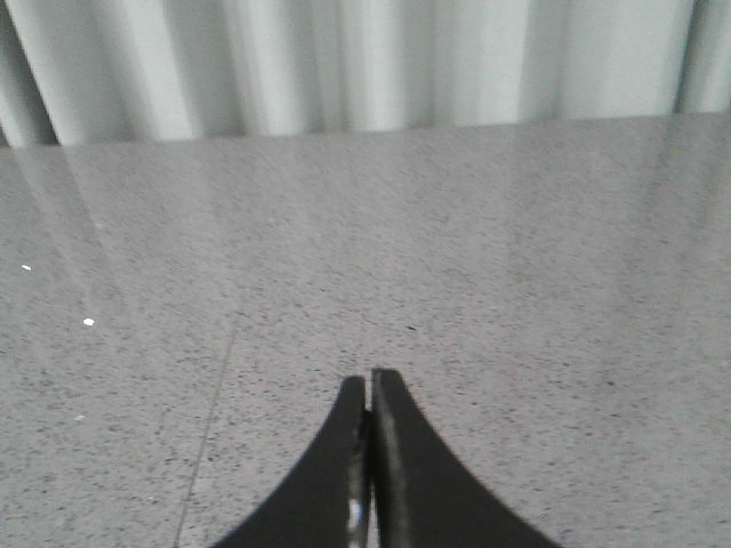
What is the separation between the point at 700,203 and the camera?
19.84 inches

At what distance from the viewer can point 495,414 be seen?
322mm

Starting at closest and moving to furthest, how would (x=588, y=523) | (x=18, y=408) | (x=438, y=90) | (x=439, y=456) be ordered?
(x=439, y=456) → (x=588, y=523) → (x=18, y=408) → (x=438, y=90)

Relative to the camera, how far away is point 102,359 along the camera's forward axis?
37.9 centimetres

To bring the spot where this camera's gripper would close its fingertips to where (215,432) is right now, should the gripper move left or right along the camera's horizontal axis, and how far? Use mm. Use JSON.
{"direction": "left", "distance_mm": 87}

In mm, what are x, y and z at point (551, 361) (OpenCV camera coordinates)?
(119, 63, 354)

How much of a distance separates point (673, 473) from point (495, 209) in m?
0.28

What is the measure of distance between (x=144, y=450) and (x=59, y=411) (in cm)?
6.9

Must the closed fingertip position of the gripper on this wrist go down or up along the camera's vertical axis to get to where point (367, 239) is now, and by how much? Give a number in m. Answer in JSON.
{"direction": "up", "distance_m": 0.051}

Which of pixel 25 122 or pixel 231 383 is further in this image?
pixel 25 122

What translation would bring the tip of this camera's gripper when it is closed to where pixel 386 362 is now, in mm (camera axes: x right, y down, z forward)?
(13, 33, 244)

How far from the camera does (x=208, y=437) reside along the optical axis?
1.049ft

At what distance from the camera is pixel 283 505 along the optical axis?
0.07 meters

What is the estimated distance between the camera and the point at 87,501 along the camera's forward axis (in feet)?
0.95

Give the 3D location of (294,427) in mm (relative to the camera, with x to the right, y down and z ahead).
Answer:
(-39, 95, 322)

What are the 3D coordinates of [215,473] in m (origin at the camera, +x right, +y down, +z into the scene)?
(-0.078, 0.113, 0.300)

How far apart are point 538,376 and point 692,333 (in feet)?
0.37

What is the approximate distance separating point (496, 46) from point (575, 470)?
490mm

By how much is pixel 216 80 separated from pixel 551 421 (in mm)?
552

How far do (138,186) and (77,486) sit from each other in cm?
36.9

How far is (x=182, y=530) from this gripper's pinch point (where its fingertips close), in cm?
20.7

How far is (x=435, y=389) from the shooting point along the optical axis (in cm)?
33.9

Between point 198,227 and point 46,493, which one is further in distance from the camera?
point 198,227

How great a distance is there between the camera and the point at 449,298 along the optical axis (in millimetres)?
412

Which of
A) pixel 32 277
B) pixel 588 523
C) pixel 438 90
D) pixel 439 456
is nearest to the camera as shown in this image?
pixel 439 456

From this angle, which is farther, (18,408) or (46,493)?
(18,408)

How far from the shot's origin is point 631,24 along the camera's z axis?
0.62 meters
